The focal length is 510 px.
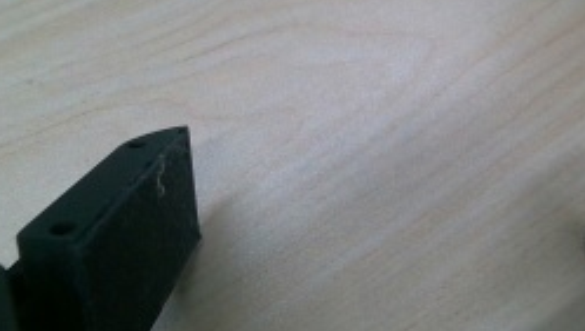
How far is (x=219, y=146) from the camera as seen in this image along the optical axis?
0.113m

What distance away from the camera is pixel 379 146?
0.109 metres

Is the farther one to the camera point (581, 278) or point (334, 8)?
point (334, 8)

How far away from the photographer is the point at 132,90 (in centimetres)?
12.2

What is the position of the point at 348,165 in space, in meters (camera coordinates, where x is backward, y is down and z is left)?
(-0.108, 0.000, -0.012)

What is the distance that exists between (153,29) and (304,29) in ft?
0.122

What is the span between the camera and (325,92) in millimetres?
116

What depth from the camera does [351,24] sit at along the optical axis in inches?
4.86

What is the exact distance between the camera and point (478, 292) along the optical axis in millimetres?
94

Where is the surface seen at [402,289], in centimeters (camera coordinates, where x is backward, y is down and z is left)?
(-9.6, 2.3, -2.1)

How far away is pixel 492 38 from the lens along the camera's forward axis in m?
0.117

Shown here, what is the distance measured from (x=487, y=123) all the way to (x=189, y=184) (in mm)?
64

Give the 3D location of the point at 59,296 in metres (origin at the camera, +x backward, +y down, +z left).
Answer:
(-0.066, 0.016, 0.028)

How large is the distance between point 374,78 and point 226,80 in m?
0.034

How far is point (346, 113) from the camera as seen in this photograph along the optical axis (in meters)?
0.113

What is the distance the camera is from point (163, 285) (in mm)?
83

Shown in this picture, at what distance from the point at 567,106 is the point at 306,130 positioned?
59 millimetres

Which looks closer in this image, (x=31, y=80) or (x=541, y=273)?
(x=541, y=273)

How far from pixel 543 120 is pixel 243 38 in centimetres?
7.3

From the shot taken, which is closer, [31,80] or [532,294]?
[532,294]

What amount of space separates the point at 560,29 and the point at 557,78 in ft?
0.049
